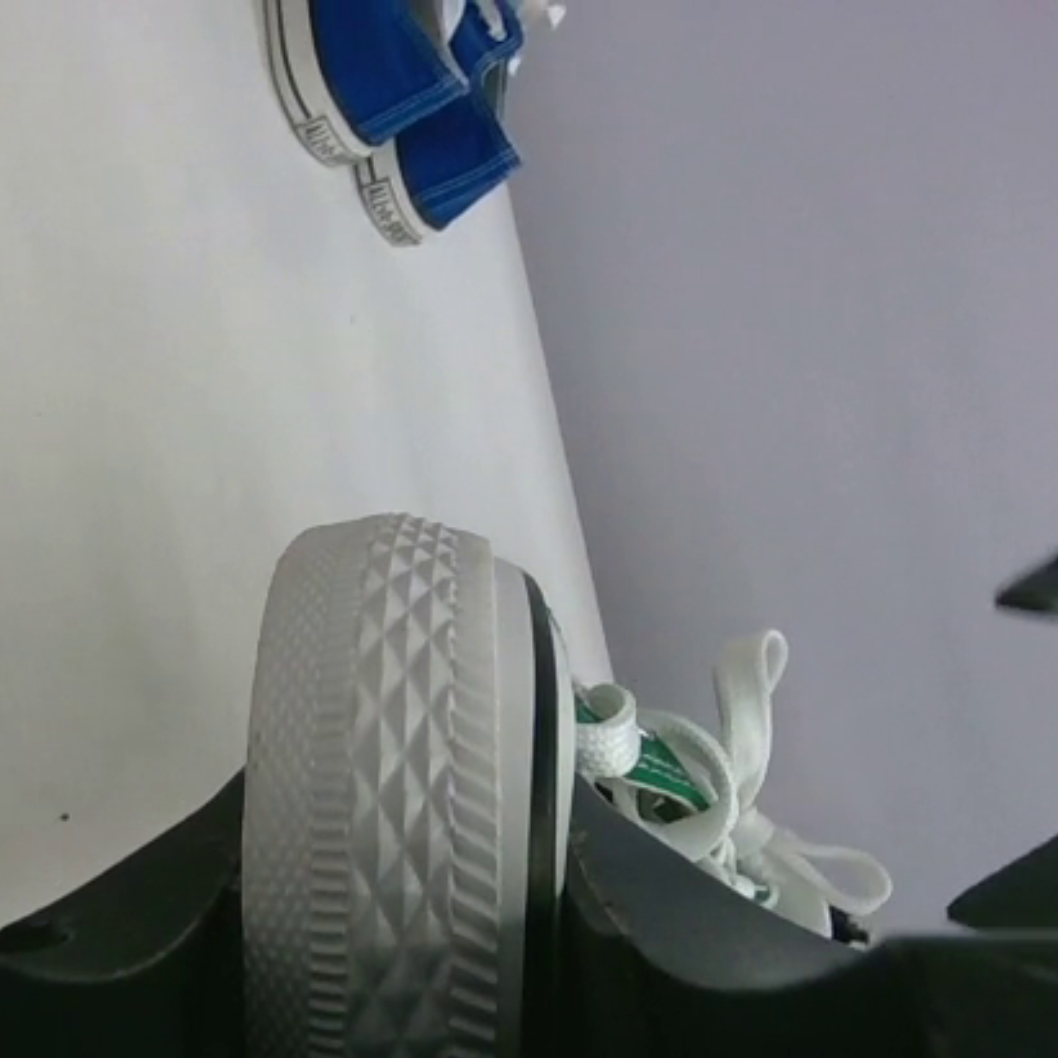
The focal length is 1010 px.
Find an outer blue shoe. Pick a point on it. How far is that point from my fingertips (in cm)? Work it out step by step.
Where the fingertips would meet: pixel (411, 749), depth ≈ 14.9 cm
Outer blue shoe: pixel (359, 65), depth ≈ 45.3 cm
Ahead = object depth - fingertip depth = 45.3 - 14.9 = 30.4 cm
Right of the fingertips ≈ -2.2 cm
Down from the fingertips ≈ -27.0 cm
Distance = sqrt(ahead^2 + right^2 + down^2) = sqrt(30.4^2 + (-2.2)^2 + (-27.0)^2) = 40.7 cm
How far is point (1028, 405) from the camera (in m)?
0.65
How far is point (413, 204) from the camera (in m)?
0.52
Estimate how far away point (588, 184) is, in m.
0.76
